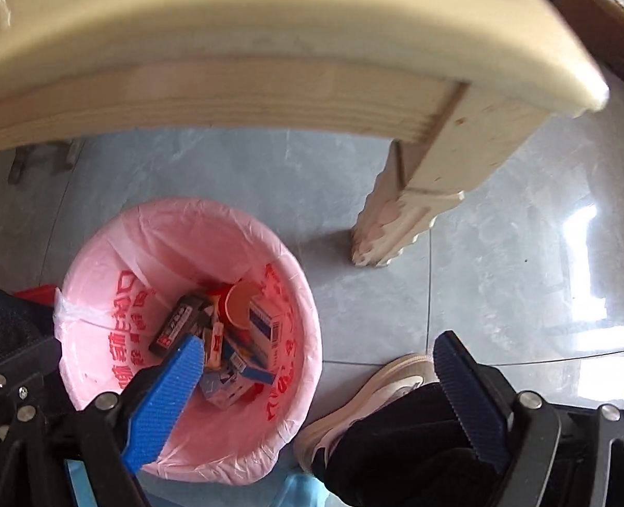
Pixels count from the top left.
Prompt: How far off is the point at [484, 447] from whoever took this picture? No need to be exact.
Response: 0.06 m

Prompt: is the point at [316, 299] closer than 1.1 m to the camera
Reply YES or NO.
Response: YES

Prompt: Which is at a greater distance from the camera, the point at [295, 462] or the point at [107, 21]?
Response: The point at [295, 462]

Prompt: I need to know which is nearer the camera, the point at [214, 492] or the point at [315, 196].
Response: The point at [214, 492]

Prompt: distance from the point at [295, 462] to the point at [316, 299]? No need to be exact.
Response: 0.28 m

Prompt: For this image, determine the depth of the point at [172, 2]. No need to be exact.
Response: 0.10 m

